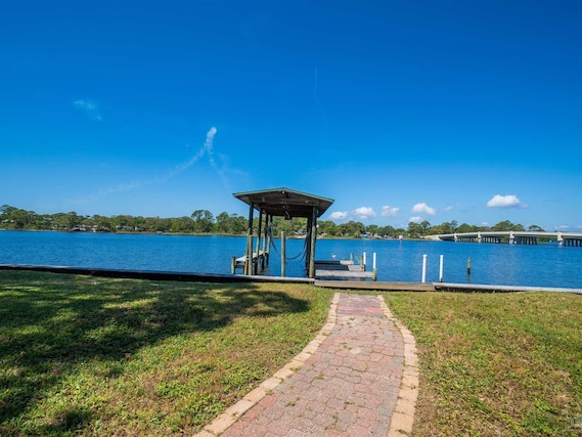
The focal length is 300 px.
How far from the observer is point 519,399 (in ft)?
9.15

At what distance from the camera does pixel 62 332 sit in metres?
3.62

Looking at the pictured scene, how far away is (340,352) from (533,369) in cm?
217

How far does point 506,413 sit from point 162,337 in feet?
12.6

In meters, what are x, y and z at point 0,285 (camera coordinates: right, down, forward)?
(-5.86, 1.36, 5.97)

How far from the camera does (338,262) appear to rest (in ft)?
64.9

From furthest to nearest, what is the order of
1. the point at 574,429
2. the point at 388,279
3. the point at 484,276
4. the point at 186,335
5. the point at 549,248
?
the point at 549,248, the point at 484,276, the point at 388,279, the point at 186,335, the point at 574,429

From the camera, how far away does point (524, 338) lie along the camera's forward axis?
169 inches

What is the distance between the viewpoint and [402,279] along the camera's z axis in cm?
1751

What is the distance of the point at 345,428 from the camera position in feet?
7.81

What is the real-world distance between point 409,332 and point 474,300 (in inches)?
116

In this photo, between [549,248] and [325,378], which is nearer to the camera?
[325,378]

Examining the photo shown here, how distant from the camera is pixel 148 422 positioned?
2312 mm

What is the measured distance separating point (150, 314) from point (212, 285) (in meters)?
2.93

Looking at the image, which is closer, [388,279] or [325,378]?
[325,378]

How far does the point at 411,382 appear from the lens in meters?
3.12

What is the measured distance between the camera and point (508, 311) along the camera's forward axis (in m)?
5.75

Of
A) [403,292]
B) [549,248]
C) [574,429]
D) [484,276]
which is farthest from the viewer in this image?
[549,248]

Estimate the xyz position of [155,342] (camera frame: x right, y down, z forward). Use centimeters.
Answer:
(-170, 157, 373)

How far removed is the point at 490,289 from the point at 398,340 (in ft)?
17.7

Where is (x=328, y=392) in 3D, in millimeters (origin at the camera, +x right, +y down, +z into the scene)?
(369, 1710, 2894)

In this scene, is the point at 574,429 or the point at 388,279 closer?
the point at 574,429

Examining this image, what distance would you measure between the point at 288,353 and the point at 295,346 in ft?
0.83
